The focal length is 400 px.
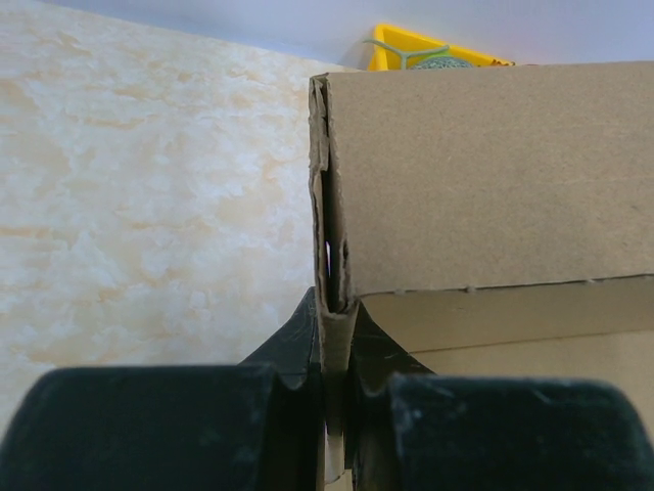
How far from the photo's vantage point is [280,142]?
48.0 centimetres

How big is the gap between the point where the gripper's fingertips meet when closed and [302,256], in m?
0.26

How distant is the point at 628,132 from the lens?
0.08 m

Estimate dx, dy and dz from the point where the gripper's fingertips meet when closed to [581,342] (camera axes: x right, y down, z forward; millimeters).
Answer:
(145, 37, 82)

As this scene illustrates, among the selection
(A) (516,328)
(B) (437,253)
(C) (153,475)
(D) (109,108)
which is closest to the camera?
(C) (153,475)

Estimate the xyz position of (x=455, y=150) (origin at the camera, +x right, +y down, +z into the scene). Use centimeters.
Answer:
(2.4, -1.8, 7.6)

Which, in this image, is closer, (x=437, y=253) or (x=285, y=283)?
(x=437, y=253)

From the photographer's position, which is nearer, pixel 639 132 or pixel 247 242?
pixel 639 132

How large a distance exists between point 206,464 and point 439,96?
7.9 cm

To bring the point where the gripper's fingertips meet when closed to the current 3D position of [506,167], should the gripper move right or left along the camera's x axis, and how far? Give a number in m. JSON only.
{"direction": "right", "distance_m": 0.032}

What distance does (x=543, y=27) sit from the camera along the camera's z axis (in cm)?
58.9

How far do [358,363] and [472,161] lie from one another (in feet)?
0.15

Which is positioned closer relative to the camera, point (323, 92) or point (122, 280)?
point (323, 92)

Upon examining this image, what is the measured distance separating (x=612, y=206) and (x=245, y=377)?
0.236 feet

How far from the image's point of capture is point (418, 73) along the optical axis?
8.7cm

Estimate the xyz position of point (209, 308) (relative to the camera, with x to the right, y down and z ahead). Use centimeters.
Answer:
(-10.9, 5.5, 35.6)

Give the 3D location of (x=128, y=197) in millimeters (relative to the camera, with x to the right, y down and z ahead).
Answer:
(-198, -47, 385)

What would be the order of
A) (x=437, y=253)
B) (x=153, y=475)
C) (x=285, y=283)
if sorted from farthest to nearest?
(x=285, y=283), (x=437, y=253), (x=153, y=475)

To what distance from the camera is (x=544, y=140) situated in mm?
79

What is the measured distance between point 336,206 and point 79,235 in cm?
36.0

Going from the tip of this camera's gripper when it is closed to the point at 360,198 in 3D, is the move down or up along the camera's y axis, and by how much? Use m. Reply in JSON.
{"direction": "up", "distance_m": 0.027}

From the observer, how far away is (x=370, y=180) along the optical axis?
0.07m

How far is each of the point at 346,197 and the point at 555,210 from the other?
3.7 cm

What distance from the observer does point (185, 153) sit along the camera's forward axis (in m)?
0.43

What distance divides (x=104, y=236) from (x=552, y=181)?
1.237ft

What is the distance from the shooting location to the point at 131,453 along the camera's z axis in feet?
0.10

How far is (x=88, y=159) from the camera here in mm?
394
